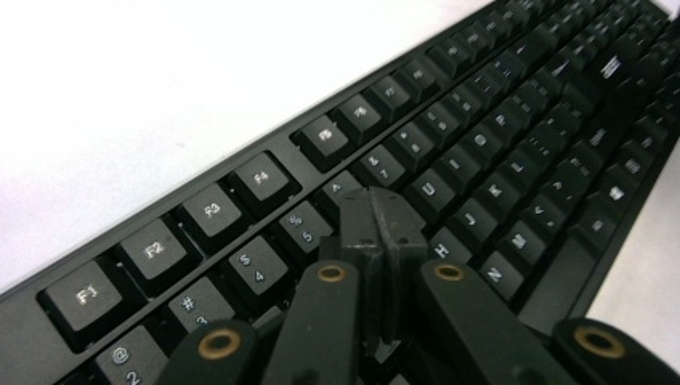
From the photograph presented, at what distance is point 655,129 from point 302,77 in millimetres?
188

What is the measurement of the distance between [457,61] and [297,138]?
89 millimetres

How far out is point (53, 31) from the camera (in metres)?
0.144

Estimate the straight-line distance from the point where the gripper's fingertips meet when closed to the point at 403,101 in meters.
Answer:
0.054

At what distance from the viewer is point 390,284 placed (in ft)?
0.246

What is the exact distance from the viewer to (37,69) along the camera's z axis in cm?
13.4

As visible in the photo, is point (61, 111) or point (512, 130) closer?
point (61, 111)

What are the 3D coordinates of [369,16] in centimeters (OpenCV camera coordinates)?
(1.8, -10.0, 19.6)

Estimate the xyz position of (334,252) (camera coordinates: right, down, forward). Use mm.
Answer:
(-1, 14, 83)

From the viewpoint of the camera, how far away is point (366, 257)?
2.93 inches

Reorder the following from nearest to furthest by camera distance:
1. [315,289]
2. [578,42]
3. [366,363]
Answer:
[315,289], [366,363], [578,42]

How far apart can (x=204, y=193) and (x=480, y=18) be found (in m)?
0.170

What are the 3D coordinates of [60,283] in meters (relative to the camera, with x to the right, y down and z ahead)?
(-0.070, 0.023, 0.087)

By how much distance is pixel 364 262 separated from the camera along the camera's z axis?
7.5 cm

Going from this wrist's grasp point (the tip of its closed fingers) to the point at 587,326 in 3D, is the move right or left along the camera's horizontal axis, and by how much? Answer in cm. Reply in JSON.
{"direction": "right", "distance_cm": 3.0}

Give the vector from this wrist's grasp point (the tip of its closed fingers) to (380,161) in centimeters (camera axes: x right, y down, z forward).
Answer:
(0.5, -1.8, 1.3)

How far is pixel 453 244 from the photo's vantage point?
11.9 centimetres

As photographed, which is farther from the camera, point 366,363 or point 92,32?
point 92,32

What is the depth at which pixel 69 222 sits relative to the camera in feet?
0.373

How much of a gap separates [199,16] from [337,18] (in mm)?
71

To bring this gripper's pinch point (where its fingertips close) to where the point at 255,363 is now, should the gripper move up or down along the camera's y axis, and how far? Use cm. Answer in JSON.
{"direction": "down", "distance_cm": 2.0}

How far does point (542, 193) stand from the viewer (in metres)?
0.142

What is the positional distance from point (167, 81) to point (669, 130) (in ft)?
0.841

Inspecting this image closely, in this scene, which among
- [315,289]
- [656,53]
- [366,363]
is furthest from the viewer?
[656,53]

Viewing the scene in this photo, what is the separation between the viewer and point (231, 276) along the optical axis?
0.098m

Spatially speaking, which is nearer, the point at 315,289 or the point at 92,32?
the point at 315,289

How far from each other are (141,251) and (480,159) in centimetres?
12.3
